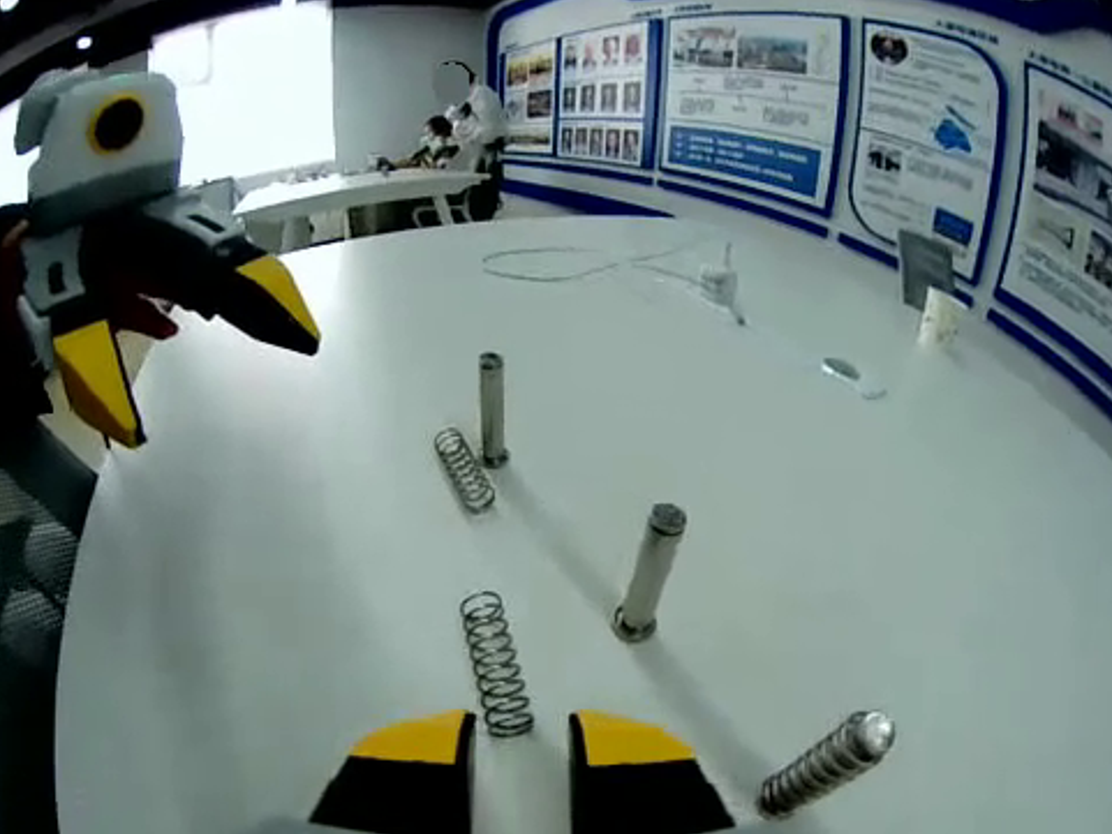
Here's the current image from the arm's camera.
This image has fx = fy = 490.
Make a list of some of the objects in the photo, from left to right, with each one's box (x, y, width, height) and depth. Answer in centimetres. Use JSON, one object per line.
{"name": "white desk", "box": [233, 169, 252, 57], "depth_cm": 167.2}
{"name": "metal coil spring", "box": [432, 427, 63, 86], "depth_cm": 22.6}
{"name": "metal coil spring", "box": [460, 591, 74, 146], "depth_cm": 15.7}
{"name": "silver metal pin", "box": [479, 353, 30, 114], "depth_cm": 21.2}
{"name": "white cable", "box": [483, 236, 402, 164], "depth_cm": 37.6}
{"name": "silver metal pin", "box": [613, 504, 74, 138], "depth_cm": 16.5}
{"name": "metal coil spring", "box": [758, 712, 137, 106], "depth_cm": 8.4}

